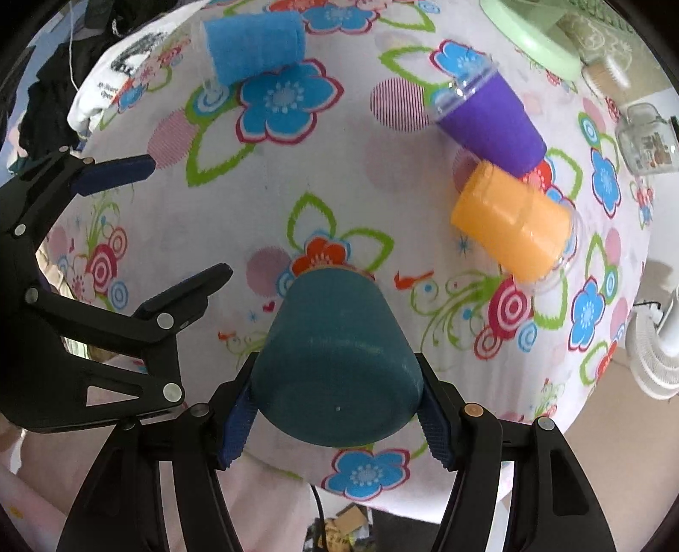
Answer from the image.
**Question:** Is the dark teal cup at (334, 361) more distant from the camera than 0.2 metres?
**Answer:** No

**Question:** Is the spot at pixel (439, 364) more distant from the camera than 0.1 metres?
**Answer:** Yes

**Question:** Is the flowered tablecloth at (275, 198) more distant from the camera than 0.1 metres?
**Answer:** Yes

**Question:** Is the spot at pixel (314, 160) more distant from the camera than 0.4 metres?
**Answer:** No

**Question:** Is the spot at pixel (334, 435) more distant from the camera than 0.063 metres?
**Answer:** Yes

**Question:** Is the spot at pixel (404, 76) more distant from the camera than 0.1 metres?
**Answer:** Yes

